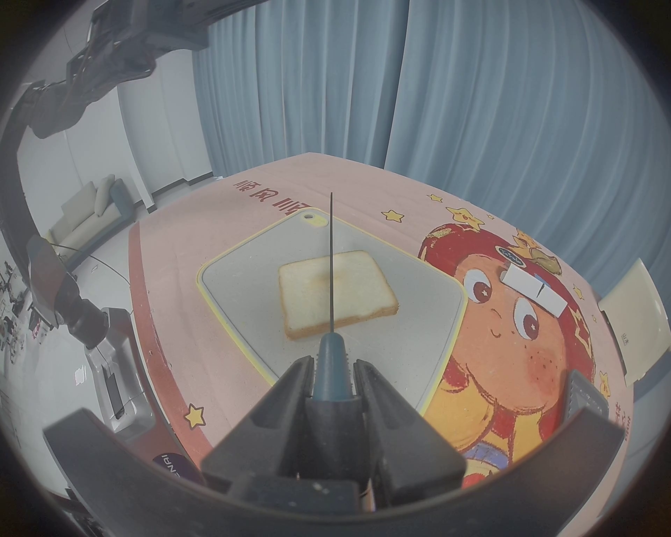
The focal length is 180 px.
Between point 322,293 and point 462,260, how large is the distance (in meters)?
0.197

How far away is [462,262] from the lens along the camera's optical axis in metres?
0.215

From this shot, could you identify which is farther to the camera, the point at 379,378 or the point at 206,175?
the point at 206,175

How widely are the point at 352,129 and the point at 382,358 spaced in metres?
1.106

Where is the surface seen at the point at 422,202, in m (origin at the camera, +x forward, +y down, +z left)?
(0.326, -0.130, -0.170)

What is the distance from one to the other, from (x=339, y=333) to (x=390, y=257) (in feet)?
0.364

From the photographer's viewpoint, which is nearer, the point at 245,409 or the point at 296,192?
the point at 245,409

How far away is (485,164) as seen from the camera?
568 mm

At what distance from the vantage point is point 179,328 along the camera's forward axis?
0.136 meters

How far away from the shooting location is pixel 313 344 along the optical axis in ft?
0.451

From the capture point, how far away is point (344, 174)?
1.321ft

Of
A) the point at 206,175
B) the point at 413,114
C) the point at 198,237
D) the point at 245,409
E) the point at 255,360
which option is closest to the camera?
the point at 245,409

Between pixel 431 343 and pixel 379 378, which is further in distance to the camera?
pixel 431 343

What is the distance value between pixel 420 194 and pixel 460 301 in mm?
273

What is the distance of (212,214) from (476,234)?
1.522 ft

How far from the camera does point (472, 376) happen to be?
119mm

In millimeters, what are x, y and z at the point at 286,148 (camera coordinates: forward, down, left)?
(1246, -956, 398)

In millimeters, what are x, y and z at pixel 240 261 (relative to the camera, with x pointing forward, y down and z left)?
(195, -8, 111)

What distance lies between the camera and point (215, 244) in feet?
0.721

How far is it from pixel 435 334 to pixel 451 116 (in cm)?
89.7

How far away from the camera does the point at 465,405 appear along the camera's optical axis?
0.104 metres

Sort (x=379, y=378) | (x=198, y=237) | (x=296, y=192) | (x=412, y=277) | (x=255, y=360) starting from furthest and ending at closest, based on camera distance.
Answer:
1. (x=296, y=192)
2. (x=198, y=237)
3. (x=412, y=277)
4. (x=255, y=360)
5. (x=379, y=378)

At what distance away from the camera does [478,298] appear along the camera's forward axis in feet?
0.577
